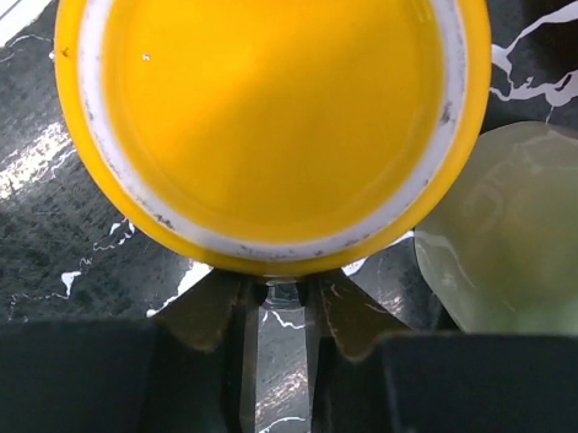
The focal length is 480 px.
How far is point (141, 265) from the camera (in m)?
0.190
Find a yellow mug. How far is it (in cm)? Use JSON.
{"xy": [273, 47], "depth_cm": 8.9}
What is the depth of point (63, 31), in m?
0.087
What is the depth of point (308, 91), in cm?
9.1
